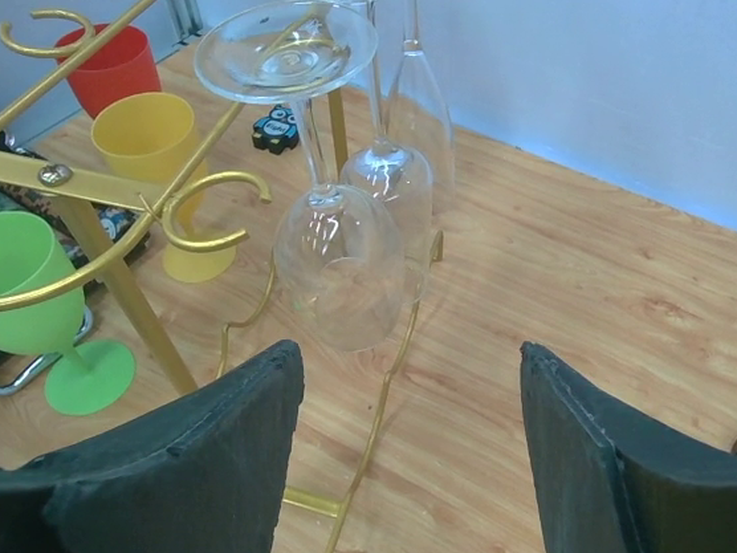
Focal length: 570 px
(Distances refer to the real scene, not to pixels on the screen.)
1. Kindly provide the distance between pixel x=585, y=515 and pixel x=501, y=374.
Roughly 440 millimeters
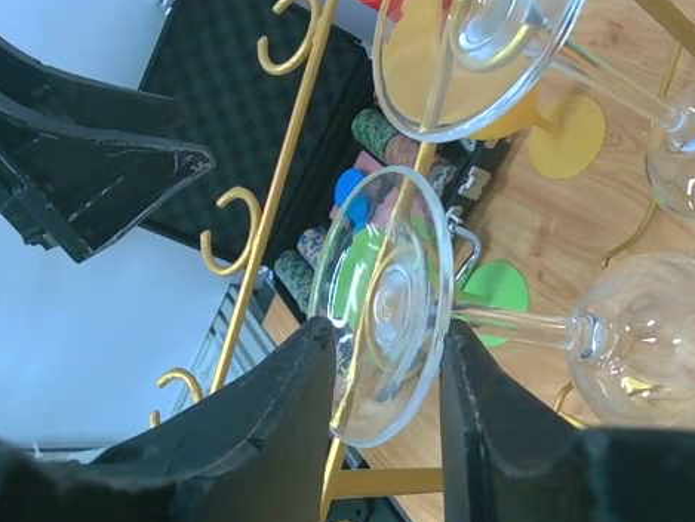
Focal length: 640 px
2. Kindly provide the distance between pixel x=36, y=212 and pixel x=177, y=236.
Roughly 455 millimeters
